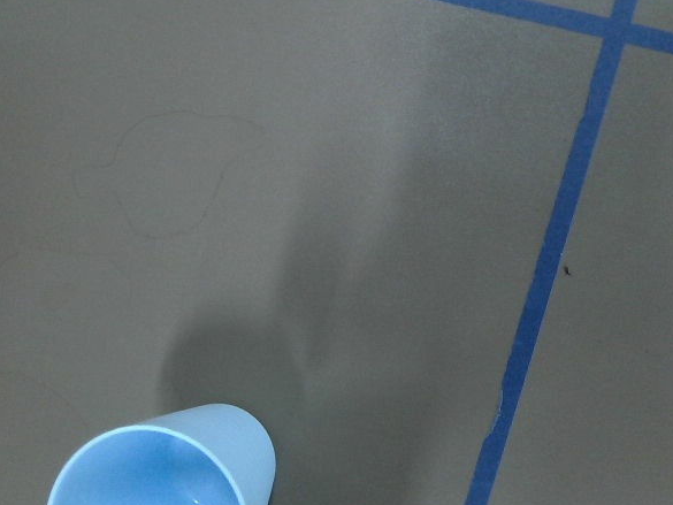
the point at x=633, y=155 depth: 26 cm
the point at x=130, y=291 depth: 28 cm
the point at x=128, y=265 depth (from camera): 28 cm
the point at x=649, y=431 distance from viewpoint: 25 cm
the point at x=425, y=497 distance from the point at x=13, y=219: 26 cm
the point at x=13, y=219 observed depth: 29 cm
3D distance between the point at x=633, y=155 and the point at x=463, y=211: 8 cm
